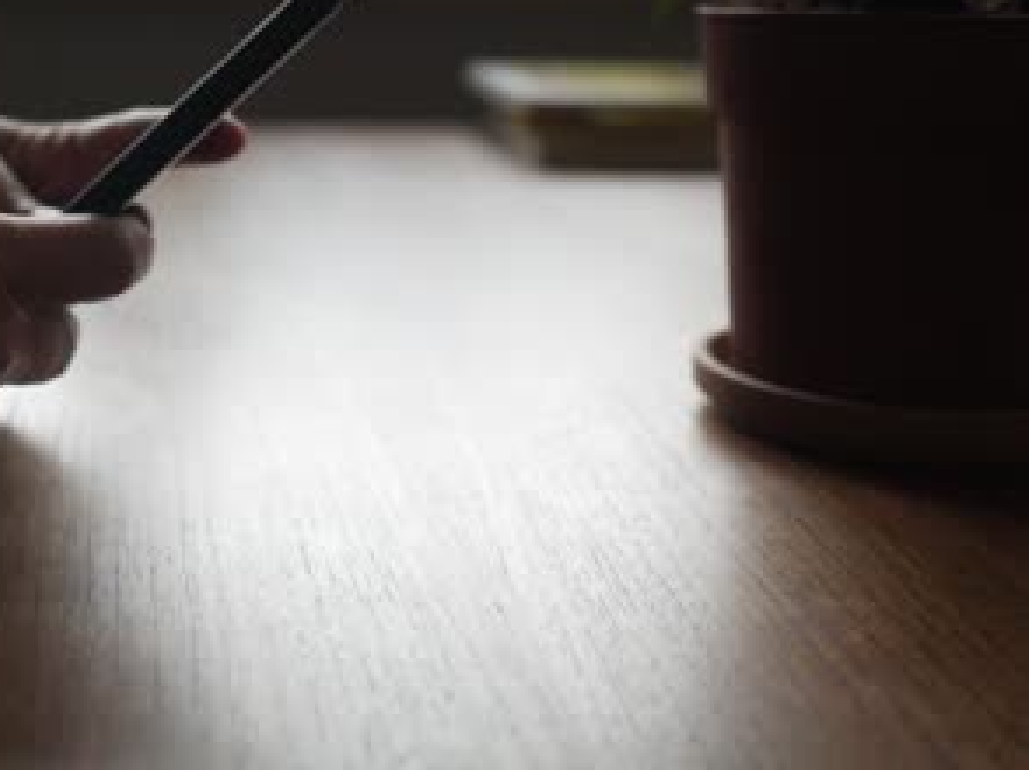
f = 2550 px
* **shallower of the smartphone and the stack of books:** smartphone
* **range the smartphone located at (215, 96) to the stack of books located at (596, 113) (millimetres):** 730
